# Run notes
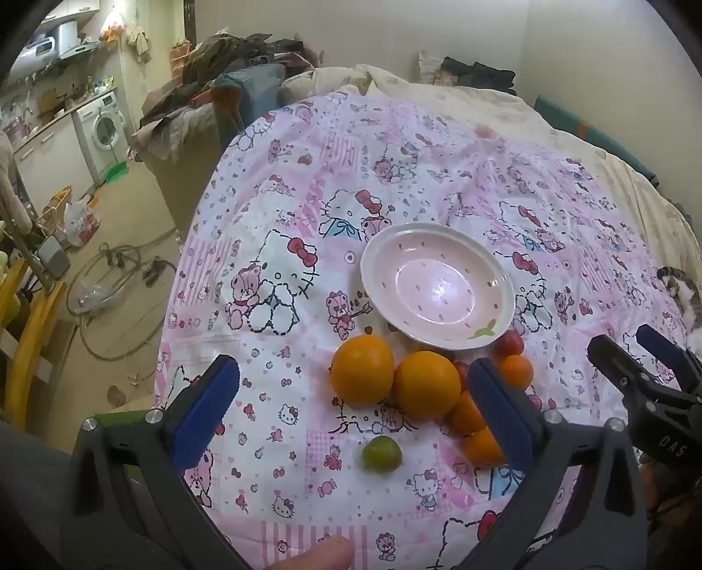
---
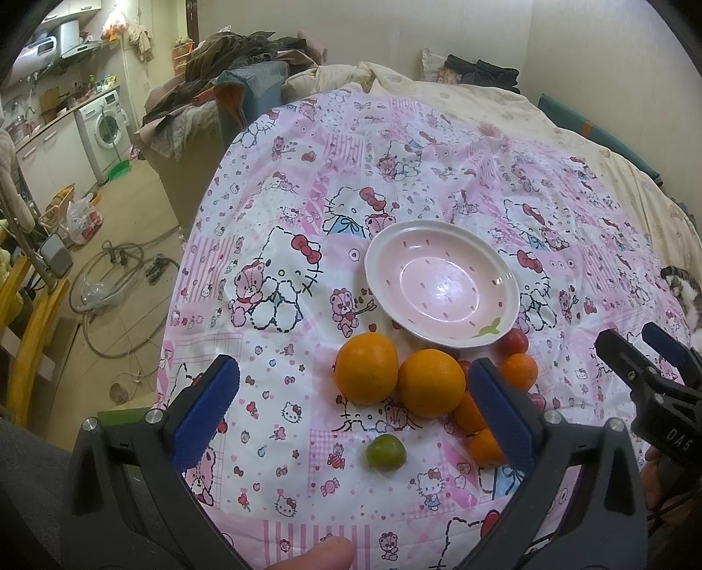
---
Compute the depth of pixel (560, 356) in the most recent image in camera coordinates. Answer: approx. 24.6 centimetres
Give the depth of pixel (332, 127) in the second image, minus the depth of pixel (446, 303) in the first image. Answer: 22.0 centimetres
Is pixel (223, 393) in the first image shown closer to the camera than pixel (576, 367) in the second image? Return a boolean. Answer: true
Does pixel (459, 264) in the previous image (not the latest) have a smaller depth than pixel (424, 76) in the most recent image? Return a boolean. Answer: true
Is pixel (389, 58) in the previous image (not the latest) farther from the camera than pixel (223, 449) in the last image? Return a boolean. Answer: true
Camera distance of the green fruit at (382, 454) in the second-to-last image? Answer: approx. 17.8 centimetres
